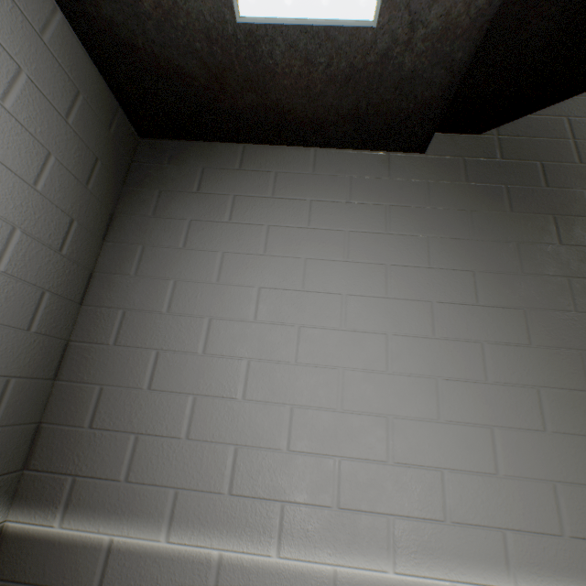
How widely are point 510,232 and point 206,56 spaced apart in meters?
1.60

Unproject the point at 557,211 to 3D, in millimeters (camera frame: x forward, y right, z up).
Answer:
(1456, 1313, 407)

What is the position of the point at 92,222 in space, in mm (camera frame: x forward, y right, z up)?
(1375, -943, 329)

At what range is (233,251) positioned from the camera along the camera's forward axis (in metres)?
1.43

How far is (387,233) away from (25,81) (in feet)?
5.00

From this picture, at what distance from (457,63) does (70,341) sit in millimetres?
1999

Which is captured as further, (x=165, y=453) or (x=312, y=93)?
(x=312, y=93)

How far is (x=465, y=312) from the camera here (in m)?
1.30

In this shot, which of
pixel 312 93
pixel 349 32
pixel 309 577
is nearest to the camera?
pixel 309 577

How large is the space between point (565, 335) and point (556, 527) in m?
0.72

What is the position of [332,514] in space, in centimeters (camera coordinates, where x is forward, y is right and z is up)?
(106, 14, -80)

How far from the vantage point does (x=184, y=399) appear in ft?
3.96

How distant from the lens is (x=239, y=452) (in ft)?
3.73

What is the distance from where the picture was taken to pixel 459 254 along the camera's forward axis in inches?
54.8

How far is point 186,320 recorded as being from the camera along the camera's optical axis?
4.32 ft

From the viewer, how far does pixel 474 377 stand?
1205mm

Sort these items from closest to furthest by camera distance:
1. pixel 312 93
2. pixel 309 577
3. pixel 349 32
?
pixel 309 577
pixel 349 32
pixel 312 93

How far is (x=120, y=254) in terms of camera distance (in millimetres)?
1439

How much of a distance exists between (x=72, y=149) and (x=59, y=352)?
86 centimetres

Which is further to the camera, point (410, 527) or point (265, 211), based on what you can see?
point (265, 211)

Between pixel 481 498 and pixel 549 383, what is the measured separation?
0.54 metres

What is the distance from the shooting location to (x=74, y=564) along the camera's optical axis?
103cm
